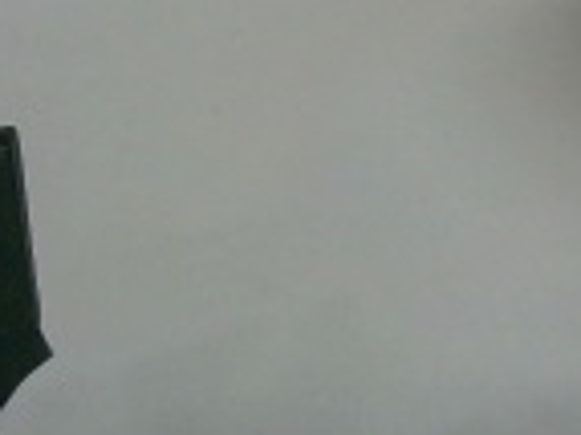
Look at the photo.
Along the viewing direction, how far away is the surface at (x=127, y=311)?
7.9 in
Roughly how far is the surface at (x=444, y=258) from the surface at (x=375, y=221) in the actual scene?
0.8 in
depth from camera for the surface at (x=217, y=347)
7.6 in
